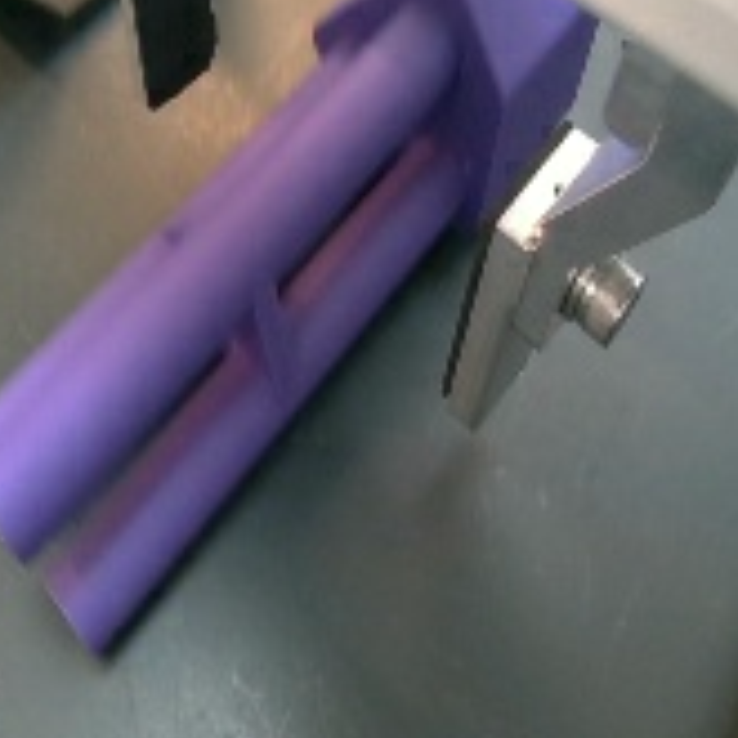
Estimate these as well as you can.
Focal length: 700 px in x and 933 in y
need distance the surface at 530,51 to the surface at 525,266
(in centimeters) Roughly 4.9 cm.
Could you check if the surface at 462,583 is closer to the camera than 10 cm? No.
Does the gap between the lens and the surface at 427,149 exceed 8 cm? Yes.
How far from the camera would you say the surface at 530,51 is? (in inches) Roughly 5.7 in.
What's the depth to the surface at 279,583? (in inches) Roughly 5.5 in.
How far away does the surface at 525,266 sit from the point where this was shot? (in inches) Roughly 4.5 in.
